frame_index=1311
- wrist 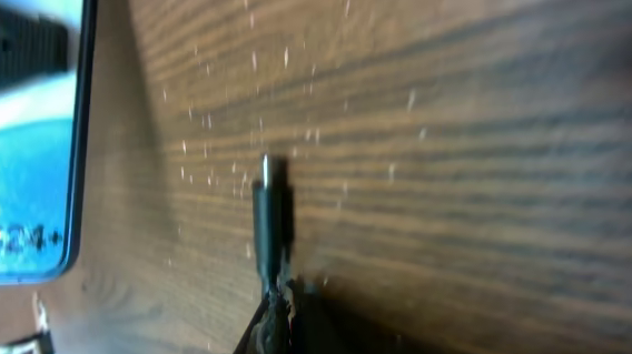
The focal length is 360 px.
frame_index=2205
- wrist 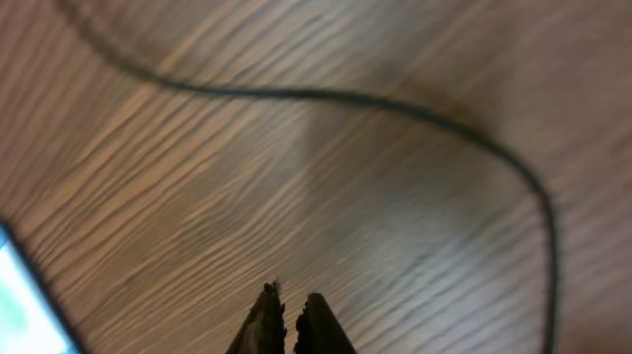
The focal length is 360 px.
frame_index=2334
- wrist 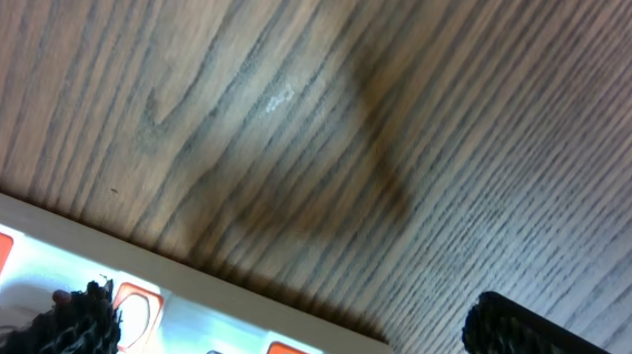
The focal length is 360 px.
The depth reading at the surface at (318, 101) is 119 millimetres.
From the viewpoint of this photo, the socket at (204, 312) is 118 millimetres away.
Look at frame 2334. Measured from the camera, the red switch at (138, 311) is 117 millimetres away.
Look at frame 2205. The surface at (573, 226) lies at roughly 179 millimetres from the camera.
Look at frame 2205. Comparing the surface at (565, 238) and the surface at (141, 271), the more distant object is the surface at (141, 271).
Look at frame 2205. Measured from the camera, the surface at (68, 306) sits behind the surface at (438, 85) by 70 millimetres.
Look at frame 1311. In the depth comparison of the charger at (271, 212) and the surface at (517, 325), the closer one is the surface at (517, 325).
